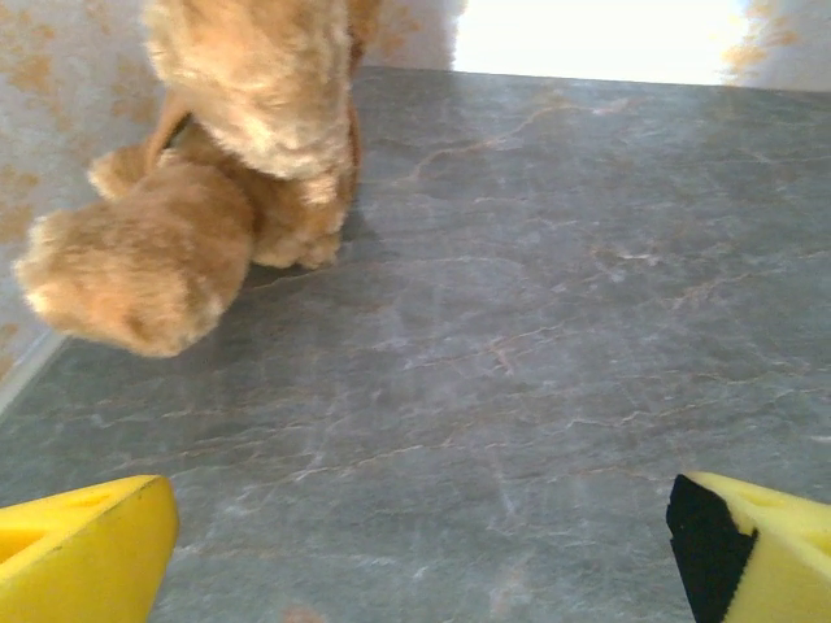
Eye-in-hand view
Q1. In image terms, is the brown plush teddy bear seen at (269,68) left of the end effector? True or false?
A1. true

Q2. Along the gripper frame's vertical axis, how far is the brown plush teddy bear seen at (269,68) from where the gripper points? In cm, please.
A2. up 7.2cm

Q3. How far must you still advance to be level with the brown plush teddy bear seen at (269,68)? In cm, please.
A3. approx. 9.7cm

